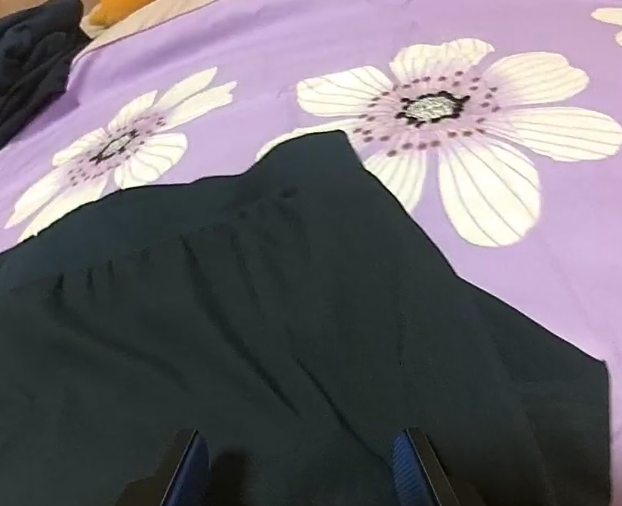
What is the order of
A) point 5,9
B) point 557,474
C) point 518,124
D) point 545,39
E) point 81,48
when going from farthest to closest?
point 5,9, point 81,48, point 545,39, point 518,124, point 557,474

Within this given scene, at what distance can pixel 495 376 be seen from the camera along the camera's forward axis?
12.3 cm

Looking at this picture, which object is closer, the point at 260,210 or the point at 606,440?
the point at 606,440

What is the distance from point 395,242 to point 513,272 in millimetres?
50

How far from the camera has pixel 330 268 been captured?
168mm

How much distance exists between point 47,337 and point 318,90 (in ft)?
0.86

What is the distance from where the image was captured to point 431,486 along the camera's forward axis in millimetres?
81

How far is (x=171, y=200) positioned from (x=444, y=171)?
147mm

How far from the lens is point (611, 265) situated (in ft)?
0.53

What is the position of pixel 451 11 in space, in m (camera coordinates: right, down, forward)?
(0.140, -0.249, 0.416)

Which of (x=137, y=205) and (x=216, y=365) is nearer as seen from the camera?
(x=216, y=365)

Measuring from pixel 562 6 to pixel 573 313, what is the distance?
0.39 meters

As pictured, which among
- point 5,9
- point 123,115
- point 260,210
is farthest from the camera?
point 5,9

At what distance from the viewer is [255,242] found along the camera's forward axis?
19.2 cm

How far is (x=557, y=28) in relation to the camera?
339mm

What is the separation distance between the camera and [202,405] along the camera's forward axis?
0.14 meters

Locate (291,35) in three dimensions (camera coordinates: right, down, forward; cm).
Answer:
(-2.0, -24.1, 47.6)

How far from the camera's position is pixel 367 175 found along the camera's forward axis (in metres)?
0.21

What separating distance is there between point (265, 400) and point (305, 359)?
18mm

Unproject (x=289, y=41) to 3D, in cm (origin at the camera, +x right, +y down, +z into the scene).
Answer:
(-2.2, -22.7, 46.4)

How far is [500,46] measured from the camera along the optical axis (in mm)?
331

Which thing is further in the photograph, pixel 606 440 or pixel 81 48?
pixel 81 48
